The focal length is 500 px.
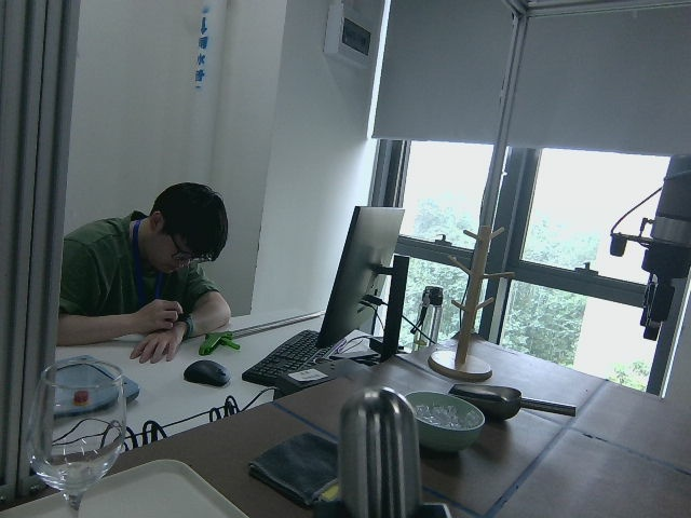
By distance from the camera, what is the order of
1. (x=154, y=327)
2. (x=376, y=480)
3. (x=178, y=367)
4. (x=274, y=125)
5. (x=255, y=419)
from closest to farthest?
1. (x=376, y=480)
2. (x=255, y=419)
3. (x=178, y=367)
4. (x=154, y=327)
5. (x=274, y=125)

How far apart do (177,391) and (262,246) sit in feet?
4.870

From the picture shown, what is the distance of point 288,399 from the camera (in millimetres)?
894

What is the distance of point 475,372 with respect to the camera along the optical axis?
1.164 meters

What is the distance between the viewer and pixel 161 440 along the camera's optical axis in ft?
2.318

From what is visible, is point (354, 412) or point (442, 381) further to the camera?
point (442, 381)

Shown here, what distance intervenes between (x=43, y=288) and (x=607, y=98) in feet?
8.419

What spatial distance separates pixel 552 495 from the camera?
705 millimetres

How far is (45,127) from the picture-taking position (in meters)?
0.500

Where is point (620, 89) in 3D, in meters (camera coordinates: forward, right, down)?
(2.363, 1.293, -0.816)

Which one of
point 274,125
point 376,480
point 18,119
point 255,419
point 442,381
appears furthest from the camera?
point 274,125

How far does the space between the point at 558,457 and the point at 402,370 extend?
0.389 metres

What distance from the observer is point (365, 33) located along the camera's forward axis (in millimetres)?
2847

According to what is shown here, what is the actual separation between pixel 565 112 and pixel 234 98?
1665mm

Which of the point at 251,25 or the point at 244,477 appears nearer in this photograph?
the point at 244,477

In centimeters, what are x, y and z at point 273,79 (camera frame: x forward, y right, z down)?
(243.3, -35.1, -88.5)

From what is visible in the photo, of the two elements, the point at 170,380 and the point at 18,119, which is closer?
the point at 18,119

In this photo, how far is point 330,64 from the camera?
2.715 meters

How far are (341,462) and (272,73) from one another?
2508 mm

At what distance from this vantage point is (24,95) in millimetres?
480

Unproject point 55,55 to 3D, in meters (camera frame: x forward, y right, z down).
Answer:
(0.496, -0.288, -0.205)

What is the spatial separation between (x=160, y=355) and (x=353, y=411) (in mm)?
1223

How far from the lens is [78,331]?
4.174ft
